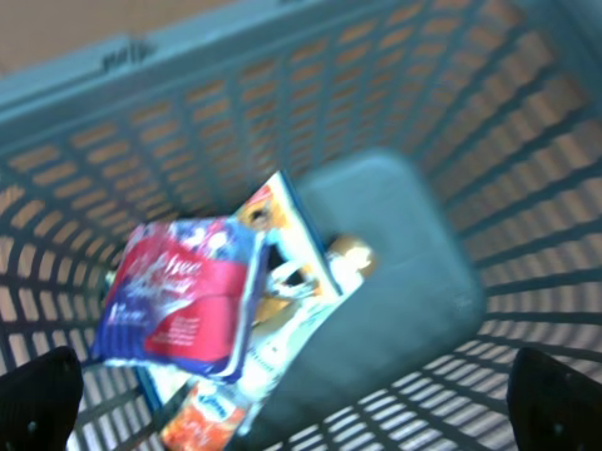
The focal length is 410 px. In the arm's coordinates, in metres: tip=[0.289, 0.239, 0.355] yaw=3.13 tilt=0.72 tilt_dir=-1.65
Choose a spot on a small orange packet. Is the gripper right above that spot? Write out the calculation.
Small orange packet: pixel (201, 427)
Spot straight below the gripper: (264, 345)
Gap right in the image ≈ -0.054 m
Gap up in the image ≈ -0.072 m
Image right, in the arm's axes = (cos(yaw), sin(yaw)) = (cos(3.13), sin(3.13)) = (-1.000, 0.012)
Image up, in the arm's axes = (-sin(yaw), cos(yaw)) = (-0.012, -1.000)
Move = gap right · image right + gap up · image up = -0.054 · (-1.000, 0.012) + (-0.072) · (-0.012, -1.000) = (0.055, 0.071) m
New position = tip + move = (0.289, 0.239) + (0.055, 0.071) = (0.344, 0.310) m
Length of the move = √(0.055² + 0.071²) = 0.090 m
Lined up (within 0.02 m)? 0.090 ≥ 0.02, so no
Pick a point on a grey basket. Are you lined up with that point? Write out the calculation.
Grey basket: pixel (137, 133)
Spot straight below the gripper: (264, 345)
Gap right in the image ≈ -0.089 m
Gap up in the image ≈ 0.134 m
Image right, in the arm's axes = (cos(yaw), sin(yaw)) = (cos(3.13), sin(3.13)) = (-1.000, 0.012)
Image up, in the arm's axes = (-sin(yaw), cos(yaw)) = (-0.012, -1.000)
Move = gap right · image right + gap up · image up = -0.089 · (-1.000, 0.012) + 0.134 · (-0.012, -1.000) = (0.087, -0.135) m
New position = tip + move = (0.289, 0.239) + (0.087, -0.135) = (0.376, 0.104) m
Length of the move = √(0.087² + (-0.135)²) = 0.161 m
Lined up (within 0.02 m)? 0.161 ≥ 0.02, so no
